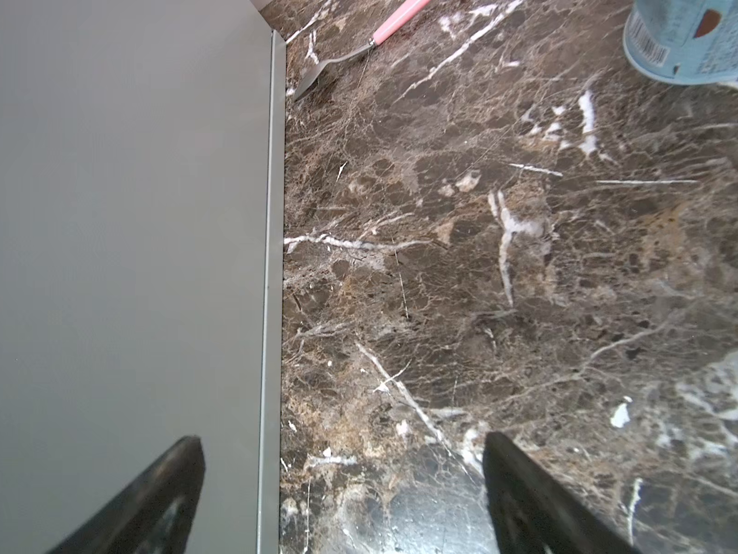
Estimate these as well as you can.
Input: Is the spot at pixel x=628, y=37 in excess of 4 inches from the lens? Return a boolean.
Output: true
Input: Need depth of the spot at pixel x=313, y=39 from the camera. (in inches) Number only.
Output: 12.9
Input: In this image, which is closer: the spot at pixel x=162, y=138 or the spot at pixel x=40, y=116?
Output: spot at pixel x=40, y=116
Input: Is the spot at pixel x=295, y=316 or is the spot at pixel x=666, y=389 the farther one from the camera?
Output: spot at pixel x=295, y=316
Input: Please tell me the depth of the spot at pixel x=275, y=260 as seen from the camera. (in inches) Number only.
Output: 10.8
Input: Between the spot at pixel x=666, y=389 and the spot at pixel x=162, y=138, how far is it? (in inches) Number only.
Output: 12.2
